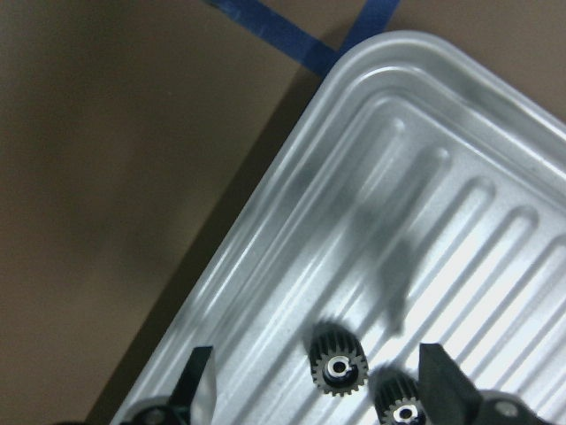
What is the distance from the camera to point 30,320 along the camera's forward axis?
0.164 meters

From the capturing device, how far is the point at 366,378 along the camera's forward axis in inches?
6.07

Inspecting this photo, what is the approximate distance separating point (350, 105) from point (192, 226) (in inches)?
2.87

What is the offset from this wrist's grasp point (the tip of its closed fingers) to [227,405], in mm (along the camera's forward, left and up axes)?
(8, 35, -21)

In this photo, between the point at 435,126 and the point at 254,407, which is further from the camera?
the point at 254,407

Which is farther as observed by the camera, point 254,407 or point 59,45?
point 254,407

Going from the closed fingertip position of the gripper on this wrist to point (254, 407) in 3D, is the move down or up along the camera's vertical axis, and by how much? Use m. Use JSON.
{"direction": "down", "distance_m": 0.022}

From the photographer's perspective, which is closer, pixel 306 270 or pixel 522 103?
pixel 522 103

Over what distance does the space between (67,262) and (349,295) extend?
11.0cm

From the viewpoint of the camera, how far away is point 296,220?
15.2 cm

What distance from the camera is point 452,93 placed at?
141 mm

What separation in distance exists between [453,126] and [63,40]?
5.51 inches

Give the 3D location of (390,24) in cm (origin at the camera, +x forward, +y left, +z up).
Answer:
(14.1, -3.6, 6.4)

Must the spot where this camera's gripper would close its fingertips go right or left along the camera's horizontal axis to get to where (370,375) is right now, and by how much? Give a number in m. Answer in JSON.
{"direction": "right", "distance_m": 0.023}

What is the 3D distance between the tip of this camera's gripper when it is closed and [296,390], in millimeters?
17

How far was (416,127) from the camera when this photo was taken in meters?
0.145

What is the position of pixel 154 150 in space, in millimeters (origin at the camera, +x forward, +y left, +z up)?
(150, 48, 23)

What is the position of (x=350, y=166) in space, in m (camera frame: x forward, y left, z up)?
(0.148, -0.024, 0.017)

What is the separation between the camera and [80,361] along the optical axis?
0.168m

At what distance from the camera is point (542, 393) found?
164 millimetres

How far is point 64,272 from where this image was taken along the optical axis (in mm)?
160

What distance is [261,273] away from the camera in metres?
0.157

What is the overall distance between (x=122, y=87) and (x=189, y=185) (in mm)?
42

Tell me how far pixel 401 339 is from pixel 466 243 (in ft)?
0.147

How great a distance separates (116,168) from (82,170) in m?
0.013
